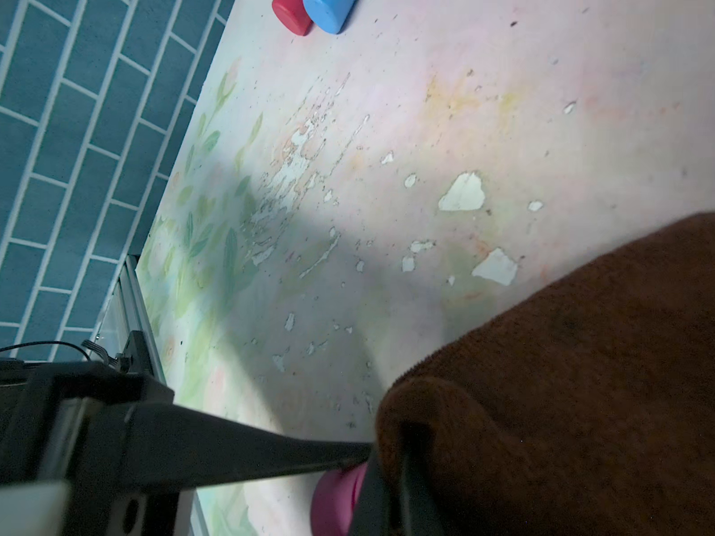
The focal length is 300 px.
Measured from the camera, point <164, 250> is 42.3 centimeters away.
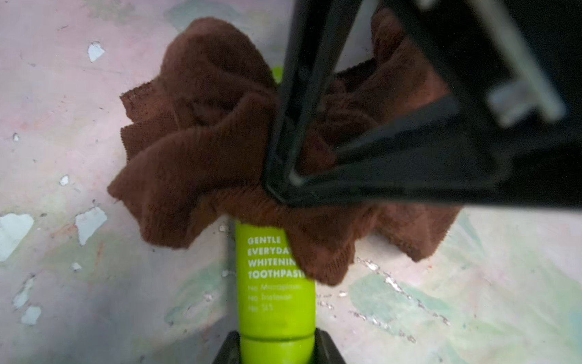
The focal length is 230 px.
Measured from the camera, point <6, 181> is 10.2 centimeters away.
